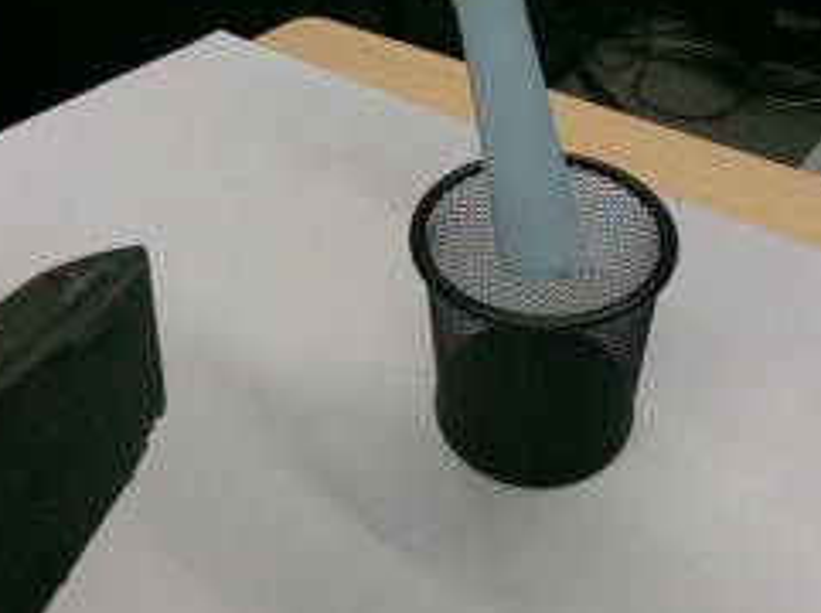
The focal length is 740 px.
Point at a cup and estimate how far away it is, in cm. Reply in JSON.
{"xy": [543, 328], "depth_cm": 22.1}
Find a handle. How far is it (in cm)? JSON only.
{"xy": [505, 73], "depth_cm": 21.8}
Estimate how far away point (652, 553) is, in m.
0.263
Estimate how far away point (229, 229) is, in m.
0.412
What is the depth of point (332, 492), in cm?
28.6
